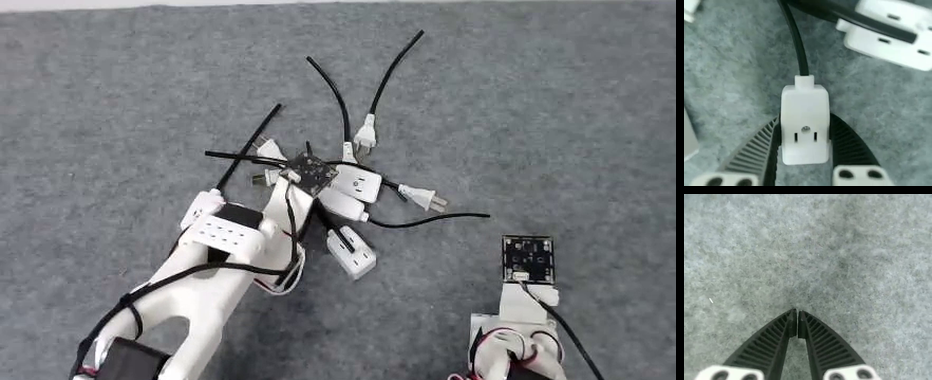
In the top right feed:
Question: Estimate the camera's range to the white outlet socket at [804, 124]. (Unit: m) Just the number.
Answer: 0.103

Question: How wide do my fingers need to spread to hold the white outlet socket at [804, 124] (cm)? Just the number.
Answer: 2.9

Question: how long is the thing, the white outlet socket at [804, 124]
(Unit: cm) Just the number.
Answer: 5.4

